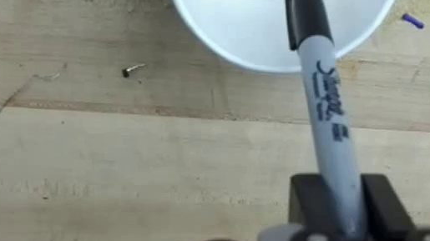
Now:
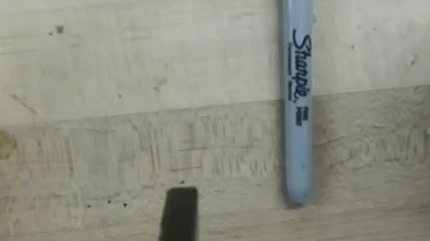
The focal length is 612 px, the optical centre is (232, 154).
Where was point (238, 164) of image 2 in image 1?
out of view
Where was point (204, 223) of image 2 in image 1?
out of view
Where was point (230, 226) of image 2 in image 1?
out of view
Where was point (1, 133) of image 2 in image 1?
out of view
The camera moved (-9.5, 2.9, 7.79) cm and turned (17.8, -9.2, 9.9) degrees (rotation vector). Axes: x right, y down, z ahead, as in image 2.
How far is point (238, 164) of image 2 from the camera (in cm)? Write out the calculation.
Same point in image 1: out of view, so can't triangulate
Estimated depth: about 26.0 cm
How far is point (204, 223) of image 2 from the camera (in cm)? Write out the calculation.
Same point in image 1: out of view, so can't triangulate
Estimated depth: about 26.2 cm
